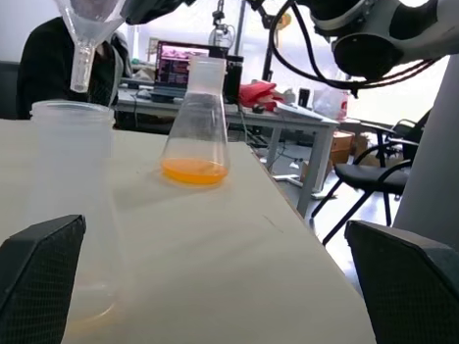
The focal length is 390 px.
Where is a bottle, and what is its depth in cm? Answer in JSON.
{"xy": [195, 158], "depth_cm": 50.4}
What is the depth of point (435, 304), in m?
0.067
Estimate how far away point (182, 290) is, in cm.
29.5
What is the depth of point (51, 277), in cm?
7.9
